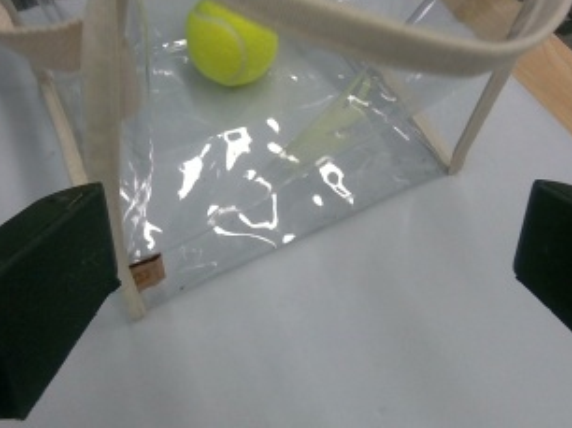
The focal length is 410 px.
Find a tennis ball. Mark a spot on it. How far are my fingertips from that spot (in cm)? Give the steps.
Where the fingertips would meet: pixel (317, 227), depth ~ 11.2 cm
Tennis ball: pixel (232, 45), depth ~ 28.6 cm
Forward = object depth - fingertip depth = 28.6 - 11.2 = 17.4 cm
Right of the fingertips ~ -4.6 cm
Down from the fingertips ~ -11.8 cm
Total distance = sqrt(forward**2 + right**2 + down**2) = sqrt(17.4**2 + (-4.6)**2 + (-11.8)**2) = 21.5 cm
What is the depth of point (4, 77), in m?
0.318
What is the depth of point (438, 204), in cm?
29.2
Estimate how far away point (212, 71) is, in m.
0.304
